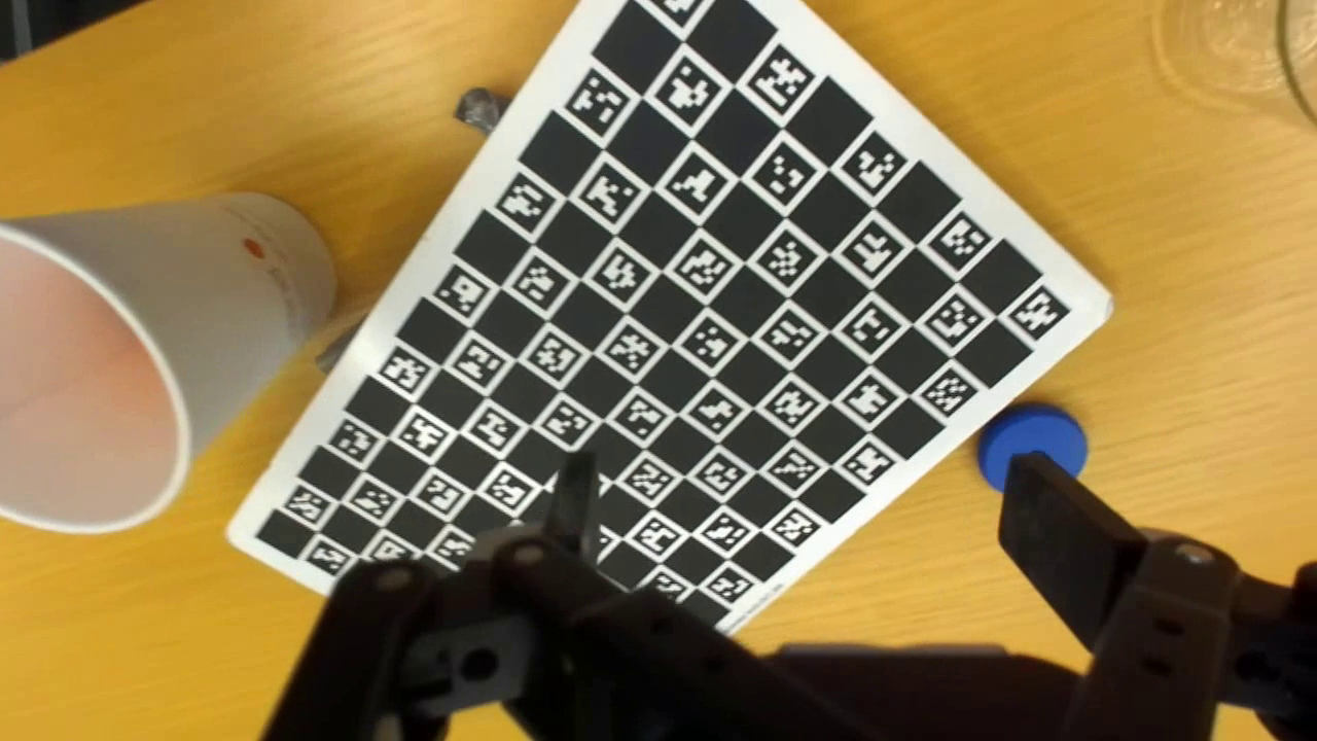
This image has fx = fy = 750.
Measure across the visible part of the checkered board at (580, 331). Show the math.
Actual span ≈ 19.8 cm
Endpoints: (446, 205), (821, 558)
Apparent span = √((821 - 446)² + (558 - 205)²) = 515 px
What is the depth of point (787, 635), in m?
0.339
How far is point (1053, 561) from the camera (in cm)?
13.9
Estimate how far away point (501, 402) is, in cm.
28.3
